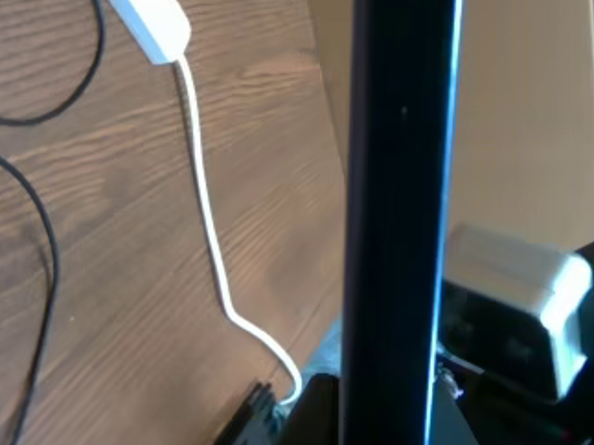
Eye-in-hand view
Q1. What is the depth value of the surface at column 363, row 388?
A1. 6.2 centimetres.

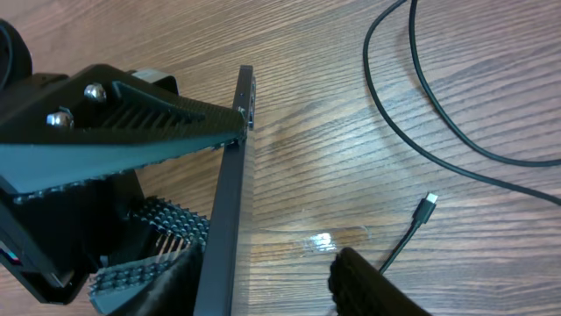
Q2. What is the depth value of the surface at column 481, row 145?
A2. 24.9 centimetres.

